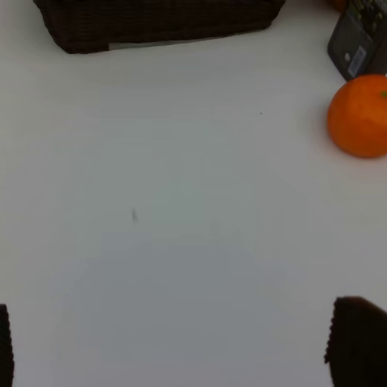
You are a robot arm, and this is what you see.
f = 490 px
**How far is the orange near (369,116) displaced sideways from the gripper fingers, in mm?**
Right: 184 mm

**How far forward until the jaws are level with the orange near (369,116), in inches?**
13 in

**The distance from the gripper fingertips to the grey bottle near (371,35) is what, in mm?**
420 mm

